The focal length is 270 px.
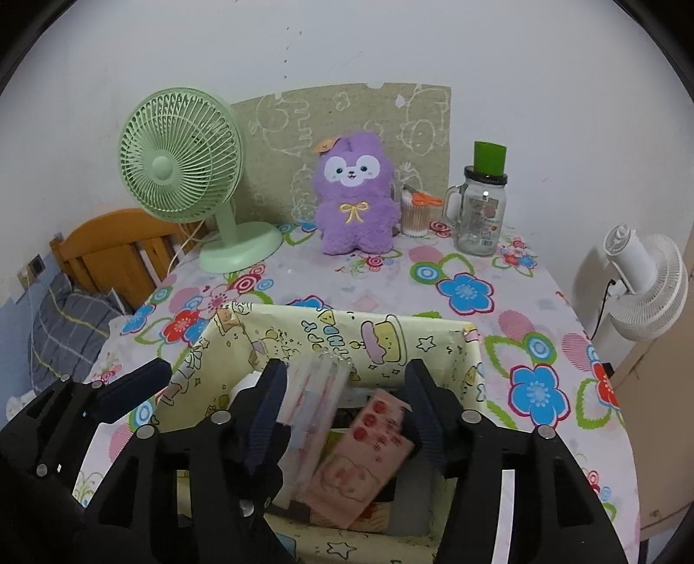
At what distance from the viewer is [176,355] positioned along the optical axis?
284 mm

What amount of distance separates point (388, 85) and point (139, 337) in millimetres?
585

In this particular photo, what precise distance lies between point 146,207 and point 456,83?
22.44 inches

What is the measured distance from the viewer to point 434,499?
0.138m

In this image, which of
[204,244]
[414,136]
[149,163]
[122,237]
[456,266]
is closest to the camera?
[149,163]

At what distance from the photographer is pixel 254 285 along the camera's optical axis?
389mm

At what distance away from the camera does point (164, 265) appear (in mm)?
625

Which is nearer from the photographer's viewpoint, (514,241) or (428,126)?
(428,126)

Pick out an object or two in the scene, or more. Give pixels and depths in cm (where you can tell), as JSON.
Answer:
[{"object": "clear red-striped packet", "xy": [315, 404]}, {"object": "yellow cartoon-print box", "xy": [338, 323], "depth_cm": 18.7}, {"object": "pink cartoon packet", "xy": [365, 456], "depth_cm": 13.9}, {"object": "purple plush", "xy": [354, 195], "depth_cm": 38.9}]

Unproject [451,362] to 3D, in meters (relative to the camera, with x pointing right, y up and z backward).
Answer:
(0.078, -0.048, -0.181)

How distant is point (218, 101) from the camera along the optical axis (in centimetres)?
23.8

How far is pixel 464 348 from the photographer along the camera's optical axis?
16.2 centimetres

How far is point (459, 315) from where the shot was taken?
305 millimetres

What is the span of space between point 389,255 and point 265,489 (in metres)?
0.382

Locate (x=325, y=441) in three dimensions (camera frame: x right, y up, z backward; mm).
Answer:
(-12, -88, -146)

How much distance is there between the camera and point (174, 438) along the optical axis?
6.5 centimetres

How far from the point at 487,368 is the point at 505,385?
2.8 centimetres

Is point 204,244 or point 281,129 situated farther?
point 204,244
